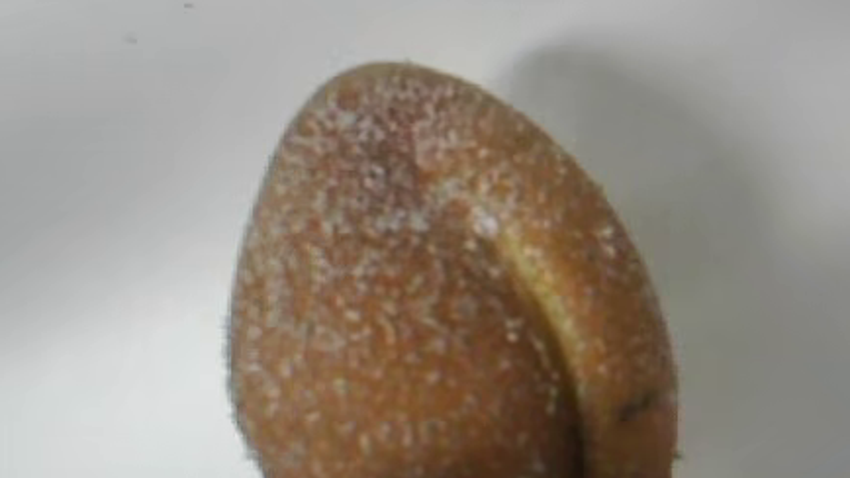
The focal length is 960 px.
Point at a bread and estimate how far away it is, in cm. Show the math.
Location: (453, 361)
Edge pixels: (259, 462), (670, 462)
Size in pixels = 670 - 259 = 411 px
Real size ≈ 4.6 cm
Distance from the camera = focal length · real size / size in pixels = 960 · 4.6 / 411 = 10.7 cm
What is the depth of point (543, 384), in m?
0.10
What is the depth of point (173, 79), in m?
0.21
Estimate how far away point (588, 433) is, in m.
0.10
